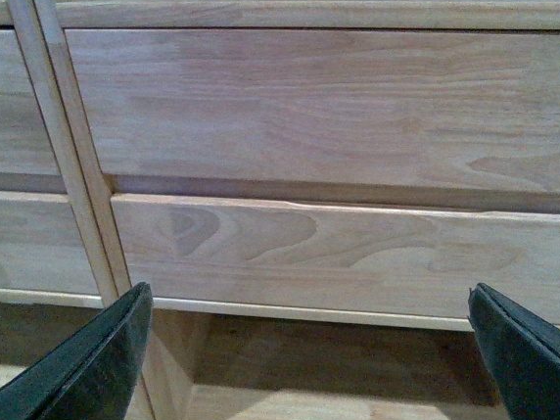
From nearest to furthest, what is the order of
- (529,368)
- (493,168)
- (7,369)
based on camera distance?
1. (529,368)
2. (493,168)
3. (7,369)

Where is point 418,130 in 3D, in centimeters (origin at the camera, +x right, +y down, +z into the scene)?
(11.4, -6.5, 32.1)

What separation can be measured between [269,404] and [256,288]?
35.3 cm

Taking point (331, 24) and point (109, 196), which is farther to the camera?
point (109, 196)

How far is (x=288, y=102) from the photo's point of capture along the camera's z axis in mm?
317

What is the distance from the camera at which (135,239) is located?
41.2 centimetres

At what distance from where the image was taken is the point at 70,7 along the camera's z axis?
294mm

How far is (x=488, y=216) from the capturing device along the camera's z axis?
1.190ft

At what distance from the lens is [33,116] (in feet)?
1.132

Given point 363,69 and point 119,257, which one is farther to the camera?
point 119,257

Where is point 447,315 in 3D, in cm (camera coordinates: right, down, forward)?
(18.4, 11.6, 42.7)

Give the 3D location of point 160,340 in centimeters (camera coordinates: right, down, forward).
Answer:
(-16.9, 18.4, 54.7)

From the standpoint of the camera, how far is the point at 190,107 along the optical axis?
1.071 ft

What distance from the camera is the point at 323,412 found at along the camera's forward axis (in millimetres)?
666

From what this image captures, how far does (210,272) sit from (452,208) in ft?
0.839

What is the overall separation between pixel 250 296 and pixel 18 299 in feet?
0.952

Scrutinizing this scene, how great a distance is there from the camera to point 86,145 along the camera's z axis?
1.166 ft

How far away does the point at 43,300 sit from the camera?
0.470m

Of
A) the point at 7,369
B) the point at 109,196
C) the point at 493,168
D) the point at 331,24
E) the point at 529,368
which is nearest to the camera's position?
the point at 529,368

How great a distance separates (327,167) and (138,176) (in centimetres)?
18.3

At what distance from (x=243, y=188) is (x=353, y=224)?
0.112m

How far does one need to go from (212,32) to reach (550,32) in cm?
24.3

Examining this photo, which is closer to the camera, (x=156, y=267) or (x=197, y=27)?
(x=197, y=27)
